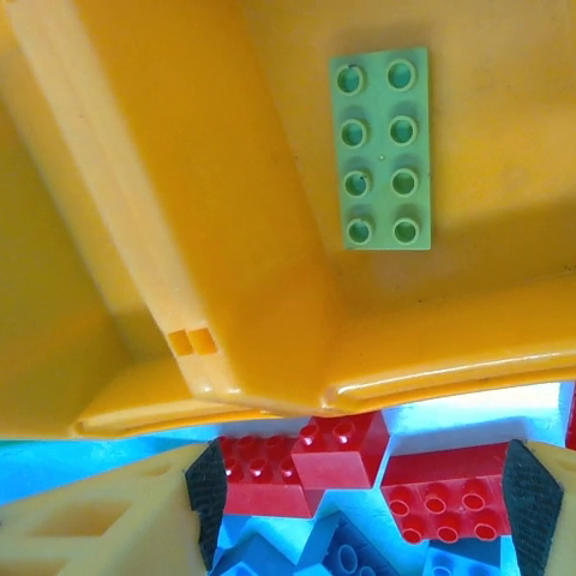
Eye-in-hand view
What vertical jog, in the tool frame, puts the fingertips in line with the green brick at pixel (378, 87)? A rough figure will do.
up by 64 mm
How far left or right of the fingertips is the green brick at pixel (378, 87)? A rough figure will do.
right by 5 mm
Checking: how far is the green brick at pixel (378, 87) from my camera right now? A rough figure will do.
147 mm
